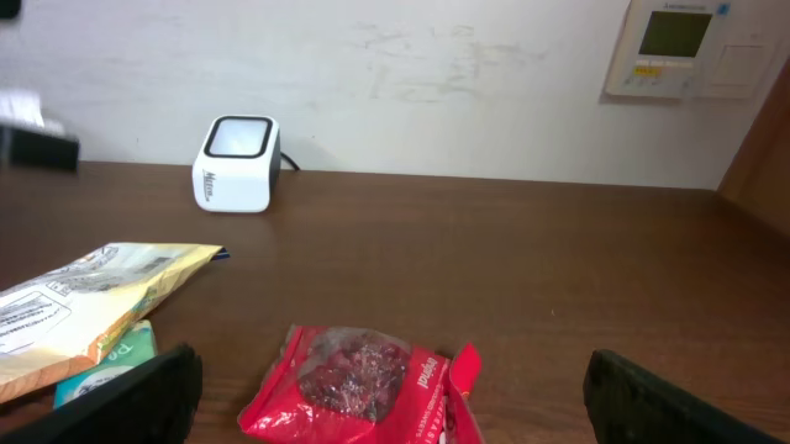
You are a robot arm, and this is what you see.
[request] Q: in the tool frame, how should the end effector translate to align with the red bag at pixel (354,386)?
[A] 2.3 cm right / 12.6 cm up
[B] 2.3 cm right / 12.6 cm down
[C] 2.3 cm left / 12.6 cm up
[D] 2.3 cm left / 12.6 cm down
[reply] D
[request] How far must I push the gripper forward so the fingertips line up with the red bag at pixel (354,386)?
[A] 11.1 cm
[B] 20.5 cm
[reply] A
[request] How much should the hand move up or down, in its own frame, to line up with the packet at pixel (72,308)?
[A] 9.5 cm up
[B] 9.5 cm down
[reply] B
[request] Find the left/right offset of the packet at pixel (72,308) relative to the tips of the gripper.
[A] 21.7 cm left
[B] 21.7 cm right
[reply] A
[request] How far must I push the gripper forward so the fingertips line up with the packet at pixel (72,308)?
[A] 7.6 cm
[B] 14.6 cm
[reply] B
